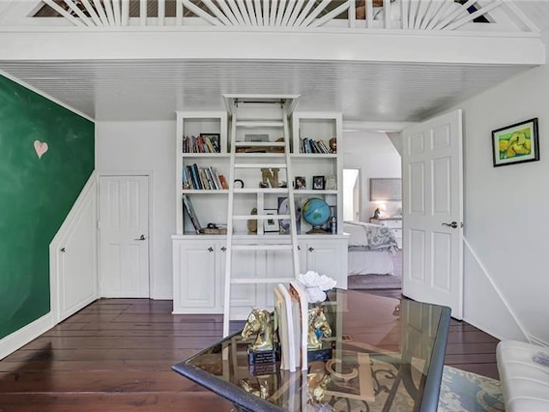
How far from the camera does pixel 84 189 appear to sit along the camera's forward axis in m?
3.66

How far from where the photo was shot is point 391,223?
820cm

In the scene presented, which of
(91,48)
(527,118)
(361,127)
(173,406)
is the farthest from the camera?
(361,127)

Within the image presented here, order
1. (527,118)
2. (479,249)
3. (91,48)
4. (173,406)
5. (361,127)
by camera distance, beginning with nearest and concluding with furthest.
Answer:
1. (173,406)
2. (91,48)
3. (527,118)
4. (479,249)
5. (361,127)

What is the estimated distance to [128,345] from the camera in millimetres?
2644

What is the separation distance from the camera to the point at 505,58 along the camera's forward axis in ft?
7.92

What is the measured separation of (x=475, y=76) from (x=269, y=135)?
6.70 feet

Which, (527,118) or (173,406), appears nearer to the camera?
(173,406)

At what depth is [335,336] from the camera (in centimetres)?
158

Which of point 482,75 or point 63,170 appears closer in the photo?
point 482,75

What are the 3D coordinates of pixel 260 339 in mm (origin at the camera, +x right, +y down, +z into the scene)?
(-57, 532, 1294)

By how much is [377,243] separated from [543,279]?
8.20 ft

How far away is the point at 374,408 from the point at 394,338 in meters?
0.61

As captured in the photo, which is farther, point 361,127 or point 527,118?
point 361,127

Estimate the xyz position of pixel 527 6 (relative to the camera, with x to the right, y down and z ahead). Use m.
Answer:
(1.73, -1.37, 2.31)

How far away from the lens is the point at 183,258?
3.41m

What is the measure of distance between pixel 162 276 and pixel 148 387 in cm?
204

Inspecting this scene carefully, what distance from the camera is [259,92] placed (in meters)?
2.96

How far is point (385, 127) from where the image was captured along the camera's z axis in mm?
4097

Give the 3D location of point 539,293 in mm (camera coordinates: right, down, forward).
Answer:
(1977, 653, 2520)

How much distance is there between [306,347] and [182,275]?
2.42 m

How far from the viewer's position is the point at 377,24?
95.5 inches

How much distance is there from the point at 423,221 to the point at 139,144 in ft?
11.3
